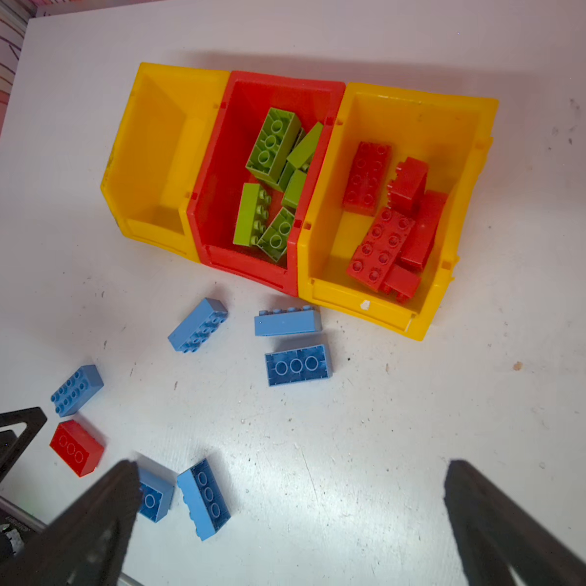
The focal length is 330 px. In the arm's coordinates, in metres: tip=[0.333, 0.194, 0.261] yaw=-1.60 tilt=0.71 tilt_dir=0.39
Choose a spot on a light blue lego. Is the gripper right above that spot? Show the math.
Light blue lego: at (83, 383)
Spot straight below the gripper: (366, 387)
Offset right in the picture ≈ -0.346 m
Offset up in the picture ≈ -0.003 m
Picture right, in the arm's axes = (cos(yaw), sin(yaw)) = (cos(-1.60), sin(-1.60)) = (-0.029, -1.000)
Picture up, in the arm's axes = (-sin(yaw), cos(yaw)) = (1.000, -0.029)
Move = offset right · picture right + offset up · picture up = -0.346 · (-0.029, -1.000) + (-0.003) · (1.000, -0.029) = (0.007, 0.346) m
New position = tip + move = (0.333, 0.194) + (0.007, 0.346) = (0.340, 0.540) m
Distance to move = √(0.007² + 0.346²) = 0.346 m
Lined up (within 0.02 m)? 0.346 ≥ 0.02, so no
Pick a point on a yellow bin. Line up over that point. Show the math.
Yellow bin: at (438, 129)
Spot straight below the gripper: (366, 387)
Offset right in the picture ≈ 0.075 m
Offset up in the picture ≈ 0.208 m
Picture right, in the arm's axes = (cos(yaw), sin(yaw)) = (cos(-1.60), sin(-1.60)) = (-0.029, -1.000)
Picture up, in the arm's axes = (-sin(yaw), cos(yaw)) = (1.000, -0.029)
Move = offset right · picture right + offset up · picture up = 0.075 · (-0.029, -1.000) + 0.208 · (1.000, -0.029) = (0.206, -0.081) m
New position = tip + move = (0.333, 0.194) + (0.206, -0.081) = (0.539, 0.113) m
Distance to move = √(0.206² + (-0.081)²) = 0.221 m
Lined up already (within 0.02 m)? 0.221 ≥ 0.02, so no
